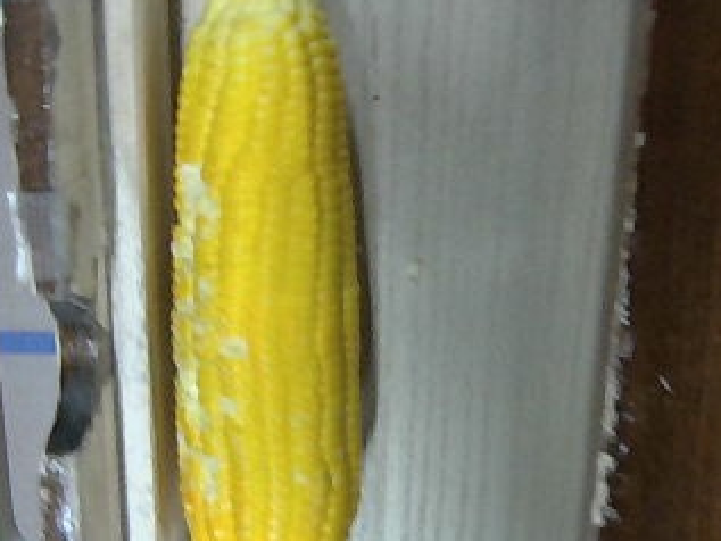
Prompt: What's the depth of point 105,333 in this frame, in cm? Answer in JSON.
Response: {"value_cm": 20.4}

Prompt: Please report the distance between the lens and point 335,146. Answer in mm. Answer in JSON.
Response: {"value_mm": 202}

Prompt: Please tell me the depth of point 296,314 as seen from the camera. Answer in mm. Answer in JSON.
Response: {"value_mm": 202}

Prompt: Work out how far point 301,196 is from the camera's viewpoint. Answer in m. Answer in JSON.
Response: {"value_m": 0.198}

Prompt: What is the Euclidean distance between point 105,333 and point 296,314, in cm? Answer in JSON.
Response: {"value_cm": 3.6}

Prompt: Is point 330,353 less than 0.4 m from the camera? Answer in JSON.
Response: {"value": true}

